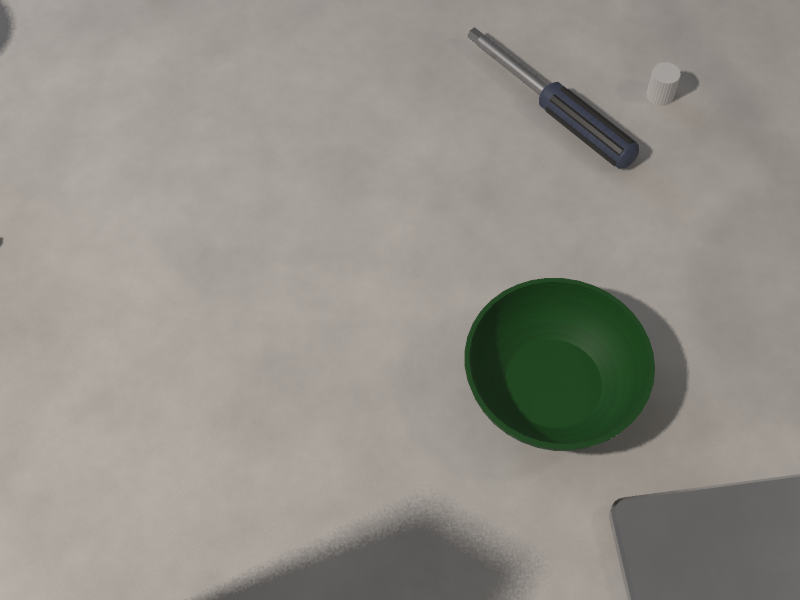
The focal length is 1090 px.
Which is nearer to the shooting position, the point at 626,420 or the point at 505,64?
the point at 626,420

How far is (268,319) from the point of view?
69.0 cm

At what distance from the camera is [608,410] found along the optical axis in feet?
2.119

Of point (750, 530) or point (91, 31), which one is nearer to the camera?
point (750, 530)

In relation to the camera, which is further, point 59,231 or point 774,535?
point 59,231

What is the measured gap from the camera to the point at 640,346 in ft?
2.111

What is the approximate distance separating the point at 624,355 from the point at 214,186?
294 millimetres

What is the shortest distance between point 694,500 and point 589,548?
0.065 meters

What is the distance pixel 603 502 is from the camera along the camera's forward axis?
2.061 feet

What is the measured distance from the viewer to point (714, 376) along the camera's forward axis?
2.183 feet

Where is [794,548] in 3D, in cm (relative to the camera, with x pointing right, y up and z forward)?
(21.7, -13.7, 60.1)

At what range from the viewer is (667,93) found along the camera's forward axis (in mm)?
755

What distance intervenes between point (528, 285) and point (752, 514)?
0.181 meters

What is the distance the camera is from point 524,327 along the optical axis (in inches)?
26.46

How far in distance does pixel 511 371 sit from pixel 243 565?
0.639 ft

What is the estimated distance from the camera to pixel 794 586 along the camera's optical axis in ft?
1.940

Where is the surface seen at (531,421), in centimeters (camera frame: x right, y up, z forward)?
(7.8, -7.2, 64.9)
